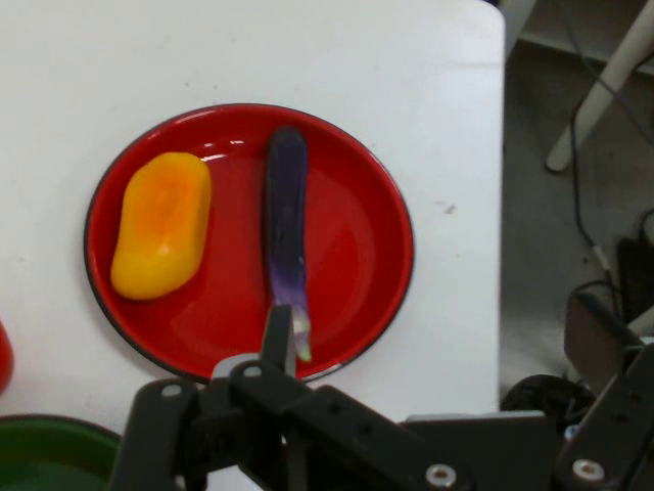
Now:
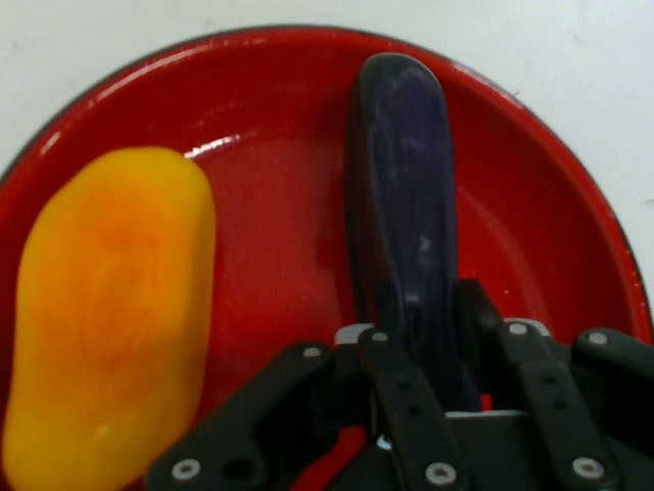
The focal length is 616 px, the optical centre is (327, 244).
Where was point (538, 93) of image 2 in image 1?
[387, 146]
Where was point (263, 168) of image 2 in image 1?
[237, 169]
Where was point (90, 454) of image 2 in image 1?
[152, 267]
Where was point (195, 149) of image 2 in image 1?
[205, 157]
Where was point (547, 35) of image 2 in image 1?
[396, 117]
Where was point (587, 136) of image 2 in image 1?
[409, 168]
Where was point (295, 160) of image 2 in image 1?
[255, 167]
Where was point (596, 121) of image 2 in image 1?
[415, 161]
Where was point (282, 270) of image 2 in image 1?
[243, 218]
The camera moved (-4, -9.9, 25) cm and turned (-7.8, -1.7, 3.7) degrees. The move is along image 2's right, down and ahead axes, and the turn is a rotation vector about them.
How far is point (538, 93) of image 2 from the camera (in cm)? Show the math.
Same point in image 1: (387, 146)
Lens distortion: small
Corrected for the turn = (387, 146) rotated by (7.8, 1.7, -3.7) degrees = (398, 53)
Parallax in x = 398 − 538 = -140 px
Pixels from centre = 398 − 327 = 71 px
Depth = (focal length × move right − pixels from centre × move ahead) / parallax = (616 × (-4) − 71 × 25) / (-140) = (-2464 − 1775) / (-140) = -4239 / (-140) = 30.3 cm
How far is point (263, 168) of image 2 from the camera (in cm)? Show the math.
Same point in image 1: (237, 169)
Lens distortion: small
Corrected for the turn = (237, 169) rotated by (7.8, 1.7, -3.7) degrees = (246, 88)
Parallax in y = 88 − 168 = -80 px
Pixels from centre = 88 − 244 = -156 px
Depth = (focal length × move down − pixels from centre × move ahead) / parallax = (616 × (-9.9) − (-156) × 25) / (-80) = (-6098.4 − (-3900)) / (-80) = -2198.4 / (-80) = 27.5 cm
